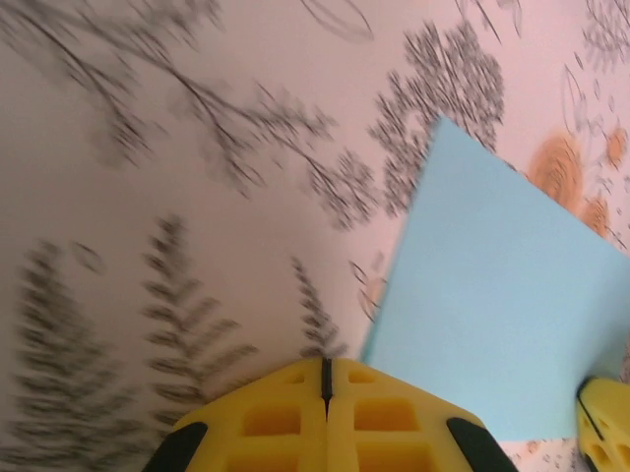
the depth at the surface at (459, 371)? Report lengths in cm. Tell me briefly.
Depth: 12.8 centimetres.
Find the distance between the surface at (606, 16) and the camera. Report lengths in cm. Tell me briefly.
The camera is 14.8 centimetres from the surface at (606, 16).
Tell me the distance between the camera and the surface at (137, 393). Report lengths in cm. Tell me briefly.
Around 7.2 centimetres.
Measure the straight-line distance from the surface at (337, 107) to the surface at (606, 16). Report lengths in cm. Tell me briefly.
That's roughly 13.7 centimetres.
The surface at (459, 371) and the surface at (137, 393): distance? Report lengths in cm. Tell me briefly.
About 10.0 centimetres apart.
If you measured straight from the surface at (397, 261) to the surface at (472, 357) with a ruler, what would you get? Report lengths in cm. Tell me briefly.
Close to 5.4 centimetres.
